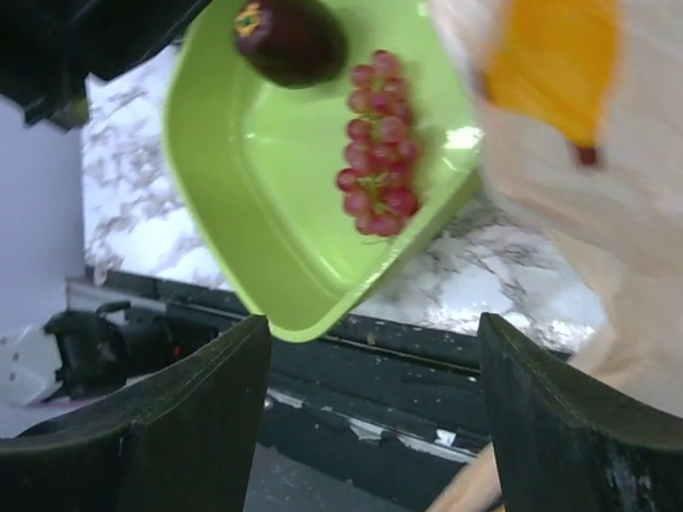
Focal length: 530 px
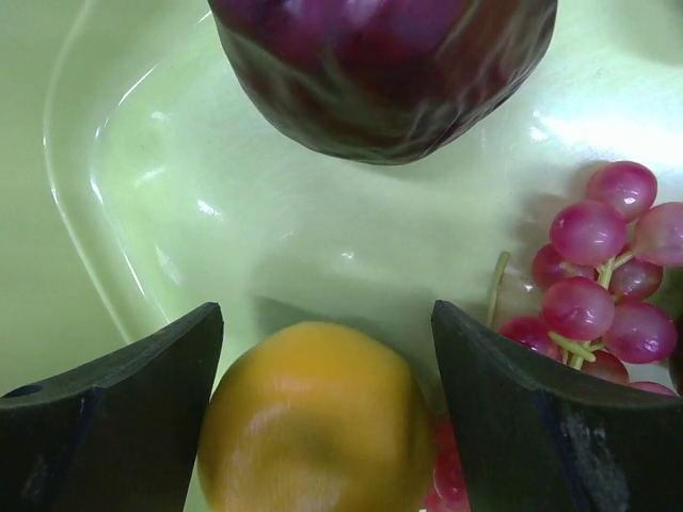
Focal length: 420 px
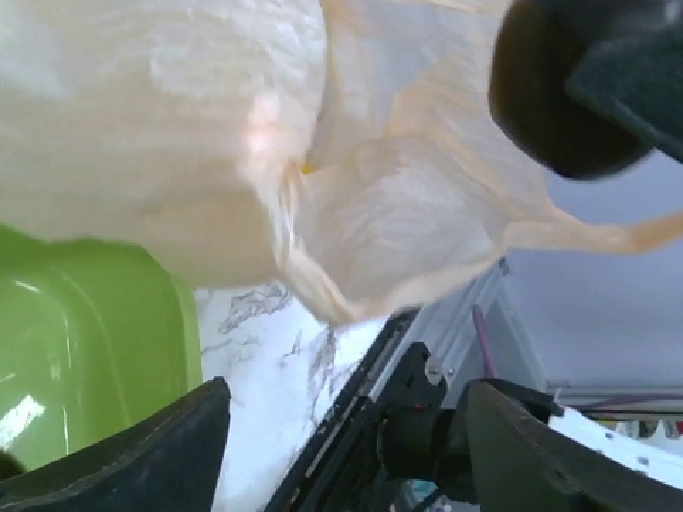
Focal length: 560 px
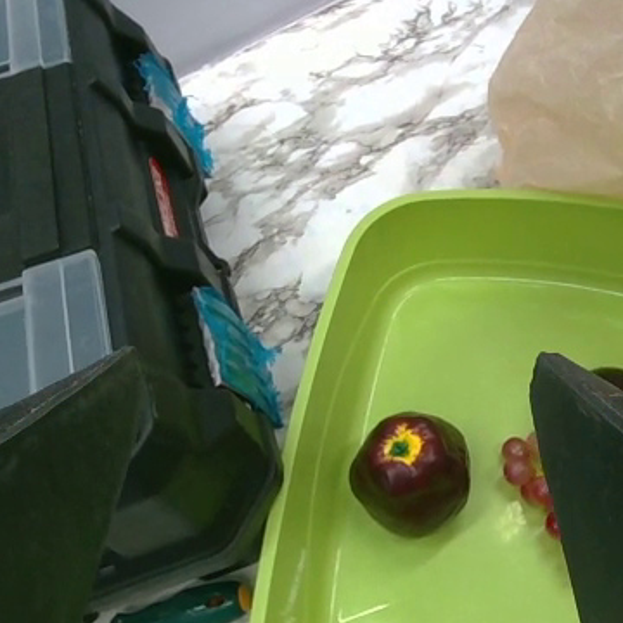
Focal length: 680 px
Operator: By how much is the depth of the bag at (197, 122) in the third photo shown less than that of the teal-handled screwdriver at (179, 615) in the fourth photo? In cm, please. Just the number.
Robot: 28
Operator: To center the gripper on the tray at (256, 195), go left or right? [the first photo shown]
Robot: left
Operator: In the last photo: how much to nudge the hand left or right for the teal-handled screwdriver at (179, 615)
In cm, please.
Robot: left by 11
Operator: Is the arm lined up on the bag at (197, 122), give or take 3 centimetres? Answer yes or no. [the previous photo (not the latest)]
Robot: No.
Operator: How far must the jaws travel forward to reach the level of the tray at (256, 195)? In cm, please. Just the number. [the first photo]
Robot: 28
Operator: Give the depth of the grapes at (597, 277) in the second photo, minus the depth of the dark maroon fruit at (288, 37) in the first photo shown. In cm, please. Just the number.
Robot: -26
